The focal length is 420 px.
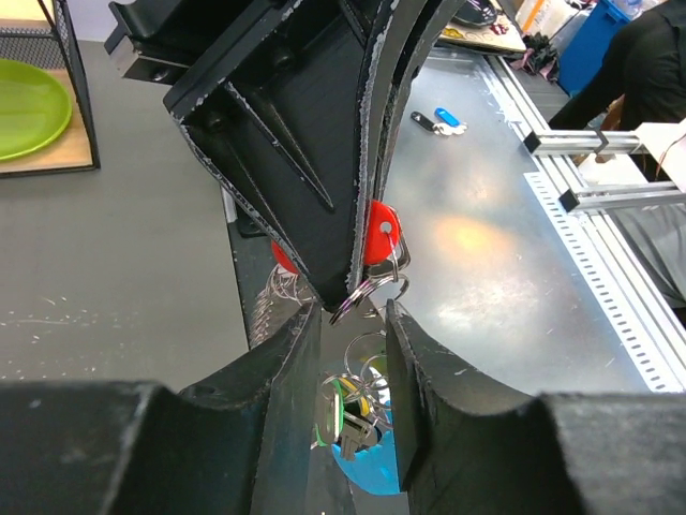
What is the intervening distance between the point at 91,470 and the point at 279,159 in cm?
11.5

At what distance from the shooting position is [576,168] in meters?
0.724

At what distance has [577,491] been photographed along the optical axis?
29mm

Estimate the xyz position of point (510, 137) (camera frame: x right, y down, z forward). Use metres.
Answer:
(0.278, -0.206, 0.714)

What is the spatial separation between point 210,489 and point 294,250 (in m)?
0.101

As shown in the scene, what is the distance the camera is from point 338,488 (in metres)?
0.364

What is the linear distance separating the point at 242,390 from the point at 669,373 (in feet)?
2.138

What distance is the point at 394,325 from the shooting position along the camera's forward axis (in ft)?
0.382

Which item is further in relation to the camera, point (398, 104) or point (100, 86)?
point (100, 86)

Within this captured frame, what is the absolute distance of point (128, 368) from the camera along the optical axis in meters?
0.370

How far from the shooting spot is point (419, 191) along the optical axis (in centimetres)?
58.2

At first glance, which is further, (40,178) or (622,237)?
(622,237)

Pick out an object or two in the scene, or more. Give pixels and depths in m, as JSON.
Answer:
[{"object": "metal sheet", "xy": [482, 231], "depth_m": 0.577}]

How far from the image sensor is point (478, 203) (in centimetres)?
60.4

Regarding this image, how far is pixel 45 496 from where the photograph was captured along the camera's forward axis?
0.029 metres

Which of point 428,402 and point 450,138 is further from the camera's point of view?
point 450,138

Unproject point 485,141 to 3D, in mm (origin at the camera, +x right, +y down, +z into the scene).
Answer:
(225, -193, 687)

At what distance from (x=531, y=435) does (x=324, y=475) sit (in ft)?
1.244
